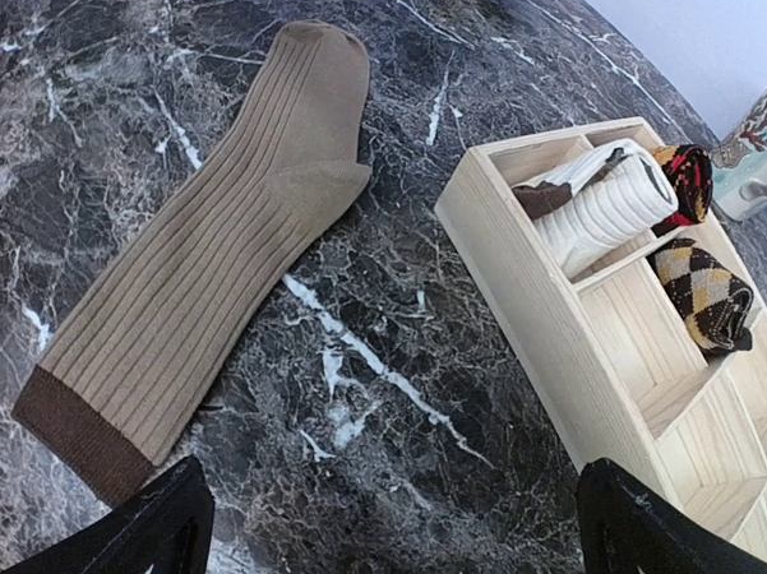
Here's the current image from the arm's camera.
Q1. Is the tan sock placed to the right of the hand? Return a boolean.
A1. False

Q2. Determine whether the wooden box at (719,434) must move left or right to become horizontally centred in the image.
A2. Left.

